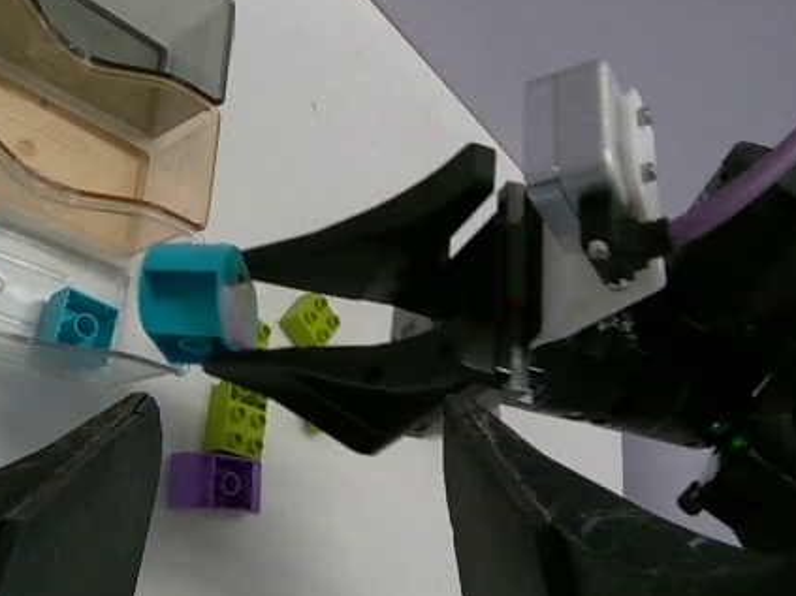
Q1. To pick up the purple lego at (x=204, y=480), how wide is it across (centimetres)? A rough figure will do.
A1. Probably around 3 centimetres.

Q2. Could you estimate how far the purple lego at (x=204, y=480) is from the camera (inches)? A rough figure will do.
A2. Roughly 17 inches.

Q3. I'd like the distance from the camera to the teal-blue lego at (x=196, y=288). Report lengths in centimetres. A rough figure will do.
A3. It's 28 centimetres away.

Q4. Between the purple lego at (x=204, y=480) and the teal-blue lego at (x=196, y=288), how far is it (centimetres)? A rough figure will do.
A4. Around 18 centimetres, point to point.

